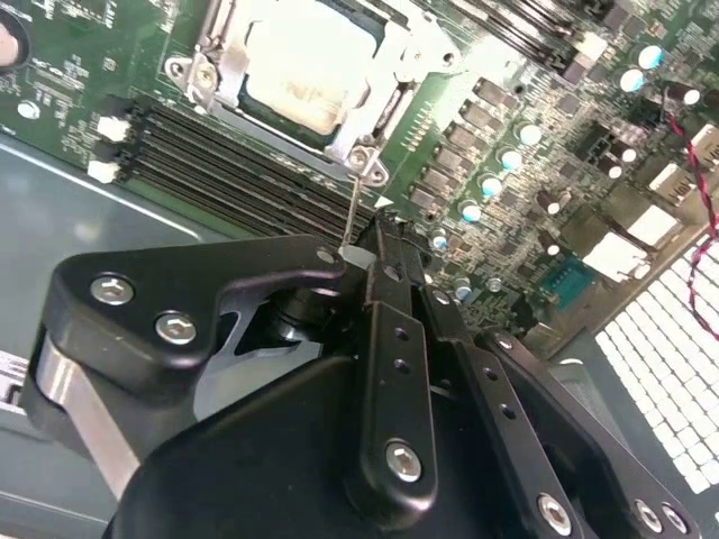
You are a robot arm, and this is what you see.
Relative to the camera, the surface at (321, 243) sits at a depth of 11.5 centimetres.
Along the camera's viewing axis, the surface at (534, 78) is 17.8 centimetres out.
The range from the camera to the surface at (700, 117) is 17.5 centimetres.
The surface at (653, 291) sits 18.2 centimetres from the camera.
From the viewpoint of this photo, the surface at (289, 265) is 10.0 centimetres away.
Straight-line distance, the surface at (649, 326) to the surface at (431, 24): 14.7 centimetres.
